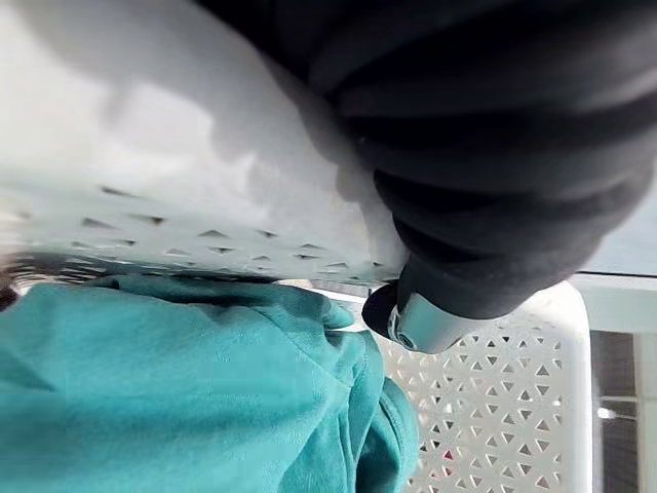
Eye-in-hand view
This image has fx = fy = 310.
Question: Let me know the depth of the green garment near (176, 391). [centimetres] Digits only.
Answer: 8.5

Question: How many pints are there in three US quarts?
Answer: There are 6 pints in three US quarts.

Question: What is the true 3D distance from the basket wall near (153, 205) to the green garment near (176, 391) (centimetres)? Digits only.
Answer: 5.6

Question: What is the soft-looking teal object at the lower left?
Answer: It is a piece of cloth, possibly a garment.

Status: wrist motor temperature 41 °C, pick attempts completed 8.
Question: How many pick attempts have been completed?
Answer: 8 pick attempts have been completed.

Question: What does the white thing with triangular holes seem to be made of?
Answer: White plastic

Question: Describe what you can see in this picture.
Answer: A close-up view shows white walls pierced with small triangular holes, with bunched teal fabric at the lower left. A dark, ribbed gripper part reaches in from the upper right. Bright light casts shadows on the white surface at the upper left.

